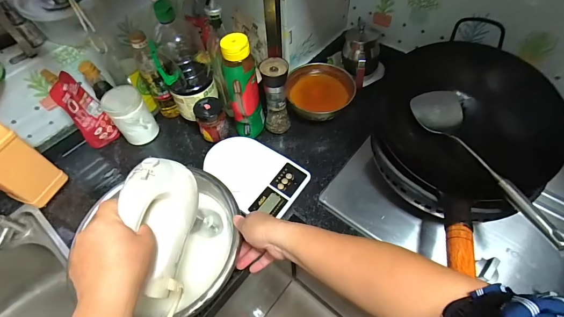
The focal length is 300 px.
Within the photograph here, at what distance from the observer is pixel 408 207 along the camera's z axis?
1.916 feet

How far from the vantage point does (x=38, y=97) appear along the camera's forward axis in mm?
638

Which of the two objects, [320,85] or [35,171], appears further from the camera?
[320,85]

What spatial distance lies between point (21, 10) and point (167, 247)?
0.552m

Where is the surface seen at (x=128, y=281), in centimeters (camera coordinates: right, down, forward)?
(-14.9, 12.0, 29.3)

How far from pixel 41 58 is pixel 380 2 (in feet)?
2.584

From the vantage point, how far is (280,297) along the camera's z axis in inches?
48.27

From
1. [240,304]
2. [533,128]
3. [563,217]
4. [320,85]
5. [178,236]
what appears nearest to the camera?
[178,236]

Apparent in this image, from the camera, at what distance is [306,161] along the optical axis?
68.5cm

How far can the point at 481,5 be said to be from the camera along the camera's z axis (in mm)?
652

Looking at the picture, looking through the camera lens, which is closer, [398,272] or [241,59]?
[398,272]

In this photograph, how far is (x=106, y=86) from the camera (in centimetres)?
68.4

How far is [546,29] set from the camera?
61.7 cm

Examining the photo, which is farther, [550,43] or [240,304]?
[240,304]

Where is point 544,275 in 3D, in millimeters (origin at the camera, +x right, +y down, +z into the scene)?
(457, 203, 523)

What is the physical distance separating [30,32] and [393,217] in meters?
0.820

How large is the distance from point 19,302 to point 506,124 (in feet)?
3.639

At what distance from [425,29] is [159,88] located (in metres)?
0.666

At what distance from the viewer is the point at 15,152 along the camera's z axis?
562 millimetres

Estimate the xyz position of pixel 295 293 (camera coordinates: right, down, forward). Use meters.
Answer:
(0.055, 0.543, 1.214)

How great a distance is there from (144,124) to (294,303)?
2.978 feet

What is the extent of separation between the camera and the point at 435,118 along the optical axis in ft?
2.055

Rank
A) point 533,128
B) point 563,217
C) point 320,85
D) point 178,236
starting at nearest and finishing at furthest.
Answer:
1. point 178,236
2. point 533,128
3. point 563,217
4. point 320,85
